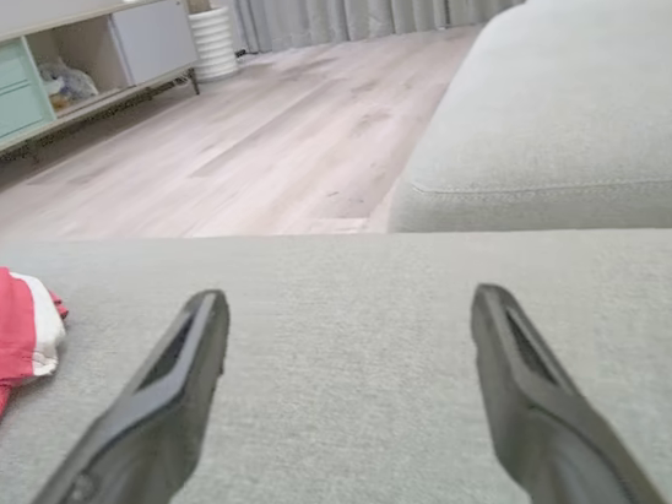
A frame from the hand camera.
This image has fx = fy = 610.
The spot at (x=79, y=30) sits 267 cm from the camera.
The spot at (x=66, y=496) sits 7 cm from the camera.
The spot at (x=103, y=72) sits 273 cm from the camera.
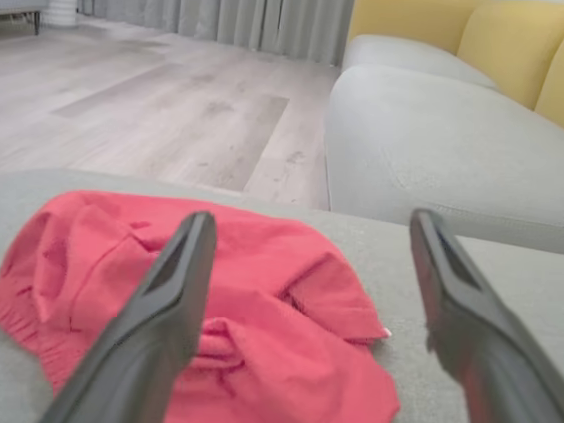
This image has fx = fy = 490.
The spot at (x=488, y=47) sits 212 cm from the camera.
The garment at (x=269, y=364) sits 21 cm from the camera.
The spot at (x=32, y=66) sits 214 cm from the camera.
